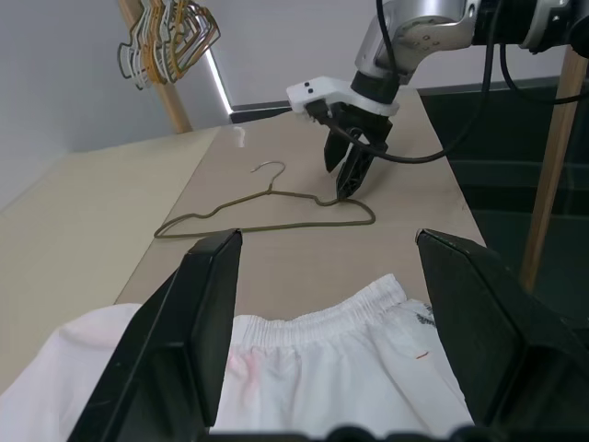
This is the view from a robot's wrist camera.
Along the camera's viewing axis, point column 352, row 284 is 325 millimetres out.
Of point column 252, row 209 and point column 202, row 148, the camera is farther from point column 202, row 148.
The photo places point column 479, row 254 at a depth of 78 millimetres.
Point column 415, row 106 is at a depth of 584 millimetres.
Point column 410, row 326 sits 249 millimetres from the camera.
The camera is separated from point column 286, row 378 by 248 millimetres.
